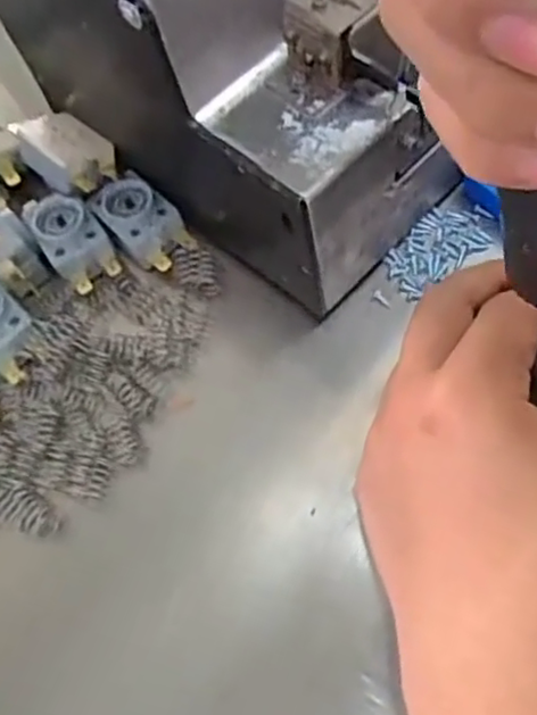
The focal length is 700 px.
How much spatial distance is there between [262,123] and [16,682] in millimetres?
401

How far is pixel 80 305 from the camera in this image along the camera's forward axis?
1.076 ft

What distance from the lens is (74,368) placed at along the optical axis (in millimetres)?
308

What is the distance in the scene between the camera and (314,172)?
0.238m

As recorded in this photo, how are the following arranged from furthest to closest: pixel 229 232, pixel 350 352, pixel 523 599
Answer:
pixel 350 352 → pixel 229 232 → pixel 523 599

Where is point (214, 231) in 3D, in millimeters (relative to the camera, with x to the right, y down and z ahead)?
(-23, -56, 331)

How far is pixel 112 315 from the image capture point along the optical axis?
0.325 metres

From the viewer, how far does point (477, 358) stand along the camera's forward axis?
0.200m

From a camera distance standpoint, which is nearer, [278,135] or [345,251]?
[278,135]

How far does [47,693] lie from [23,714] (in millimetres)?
19

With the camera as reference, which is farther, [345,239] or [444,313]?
[345,239]

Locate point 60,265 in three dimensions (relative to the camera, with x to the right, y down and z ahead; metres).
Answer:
(-0.087, -0.038, 0.321)

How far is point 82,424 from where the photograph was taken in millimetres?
298

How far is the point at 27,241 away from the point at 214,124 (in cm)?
11.3

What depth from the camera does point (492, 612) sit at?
0.183 metres

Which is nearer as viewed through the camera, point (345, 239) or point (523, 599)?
point (523, 599)

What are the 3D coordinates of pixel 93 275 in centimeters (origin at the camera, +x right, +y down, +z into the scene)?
(-7.5, -3.5, 32.9)

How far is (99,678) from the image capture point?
19.33 inches

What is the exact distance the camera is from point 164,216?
0.322 m

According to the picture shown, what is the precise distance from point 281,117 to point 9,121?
0.539 ft

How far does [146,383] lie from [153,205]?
0.081 metres

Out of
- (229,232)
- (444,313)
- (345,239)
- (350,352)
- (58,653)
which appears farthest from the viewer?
(58,653)

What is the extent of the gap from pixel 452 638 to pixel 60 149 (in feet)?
0.857
